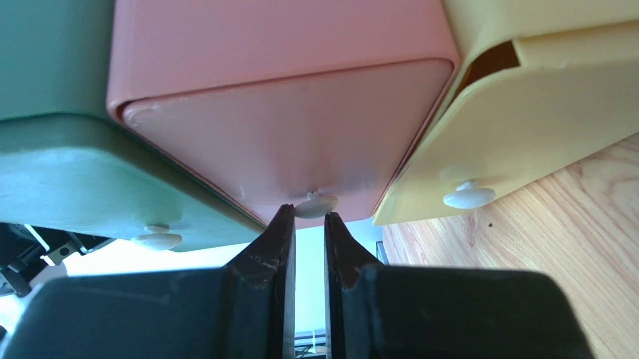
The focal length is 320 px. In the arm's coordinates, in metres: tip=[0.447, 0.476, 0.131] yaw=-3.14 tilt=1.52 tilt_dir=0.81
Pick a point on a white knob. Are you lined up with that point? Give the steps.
White knob: pixel (316, 203)
Going straight down, the gripper lands at: (313, 215)
Gap right in the image ≈ -0.007 m
Gap up in the image ≈ 0.011 m
Image right, in the arm's axes = (cos(yaw), sin(yaw)) = (cos(-3.14), sin(-3.14)) = (-1.000, -0.002)
Image up, in the arm's axes = (-sin(yaw), cos(yaw)) = (0.002, -1.000)
Move = gap right × image right + gap up × image up = -0.007 × (-1.000, -0.002) + 0.011 × (0.002, -1.000) = (0.007, -0.011) m
Target = tip + move = (0.447, 0.476) + (0.007, -0.011) = (0.454, 0.465) m
Distance to move = √(0.007² + (-0.011)²) = 0.013 m
Lined up (within 0.02 m)? 0.013 < 0.02, so yes
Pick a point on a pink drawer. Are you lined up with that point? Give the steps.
Pink drawer: pixel (300, 135)
Going straight down, the gripper lands at: (313, 215)
Gap right in the image ≈ -0.036 m
Gap up in the image ≈ 0.059 m
Image right, in the arm's axes = (cos(yaw), sin(yaw)) = (cos(-3.14), sin(-3.14)) = (-1.000, -0.002)
Image up, in the arm's axes = (-sin(yaw), cos(yaw)) = (0.002, -1.000)
Move = gap right × image right + gap up × image up = -0.036 × (-1.000, -0.002) + 0.059 × (0.002, -1.000) = (0.036, -0.059) m
Target = tip + move = (0.447, 0.476) + (0.036, -0.059) = (0.483, 0.417) m
Distance to move = √(0.036² + (-0.059)²) = 0.069 m
Lined up (within 0.02 m)? 0.069 ≥ 0.02, so no
